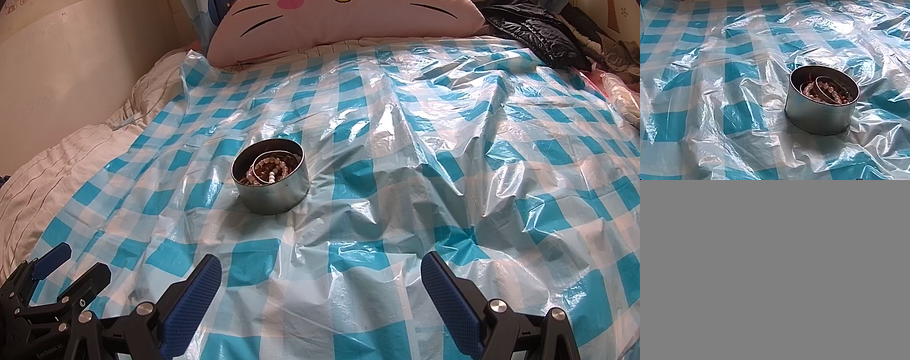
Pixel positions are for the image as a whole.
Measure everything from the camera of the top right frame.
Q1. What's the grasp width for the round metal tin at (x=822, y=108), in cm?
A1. 8.8

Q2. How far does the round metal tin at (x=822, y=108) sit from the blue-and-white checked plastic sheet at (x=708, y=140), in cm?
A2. 13.9

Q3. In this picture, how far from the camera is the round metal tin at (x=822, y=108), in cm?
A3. 28.0

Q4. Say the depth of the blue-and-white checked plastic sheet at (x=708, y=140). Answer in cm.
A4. 28.1

